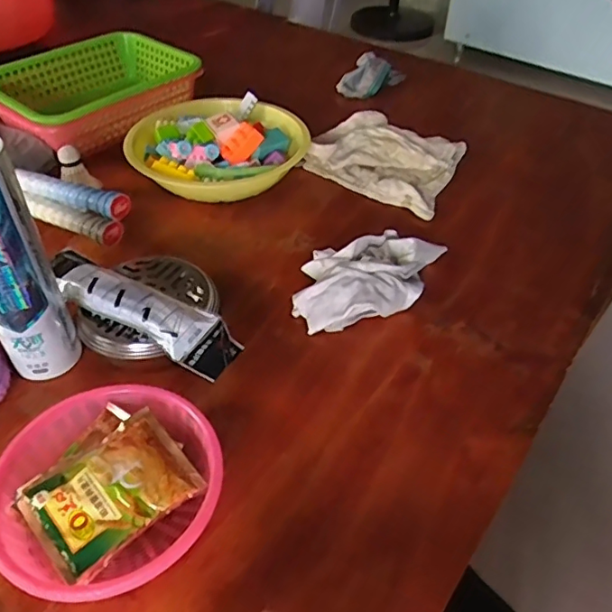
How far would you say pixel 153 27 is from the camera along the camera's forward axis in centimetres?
137.1

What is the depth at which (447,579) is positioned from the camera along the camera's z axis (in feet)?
1.379

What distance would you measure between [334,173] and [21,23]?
0.793 metres

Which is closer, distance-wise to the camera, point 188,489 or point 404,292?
point 188,489

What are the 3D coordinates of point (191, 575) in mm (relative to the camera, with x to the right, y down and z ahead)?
(-87, 205, 417)

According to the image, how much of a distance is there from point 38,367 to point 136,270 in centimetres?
14.3

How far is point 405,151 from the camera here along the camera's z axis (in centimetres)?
83.1

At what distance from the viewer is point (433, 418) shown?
0.515 metres

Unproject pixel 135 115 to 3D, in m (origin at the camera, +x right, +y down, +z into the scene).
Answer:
(-0.267, -0.299, 0.862)

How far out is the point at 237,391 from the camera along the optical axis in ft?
1.799

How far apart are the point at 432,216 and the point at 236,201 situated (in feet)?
0.877

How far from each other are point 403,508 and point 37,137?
0.708 metres

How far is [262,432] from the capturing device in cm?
51.1

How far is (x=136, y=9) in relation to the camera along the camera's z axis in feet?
4.581

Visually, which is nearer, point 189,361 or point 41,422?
point 41,422

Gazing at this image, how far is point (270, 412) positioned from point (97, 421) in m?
0.156

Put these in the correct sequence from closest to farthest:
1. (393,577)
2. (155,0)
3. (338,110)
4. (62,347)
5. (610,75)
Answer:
(393,577) → (62,347) → (338,110) → (155,0) → (610,75)

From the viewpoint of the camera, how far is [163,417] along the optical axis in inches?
18.76

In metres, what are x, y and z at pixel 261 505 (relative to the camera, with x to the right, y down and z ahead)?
(-0.037, 0.165, 0.453)

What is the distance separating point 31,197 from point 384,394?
19.25 inches

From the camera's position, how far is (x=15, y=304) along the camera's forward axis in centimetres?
48.3

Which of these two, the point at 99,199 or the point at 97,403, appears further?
the point at 99,199

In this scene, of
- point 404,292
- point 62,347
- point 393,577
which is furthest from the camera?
point 404,292
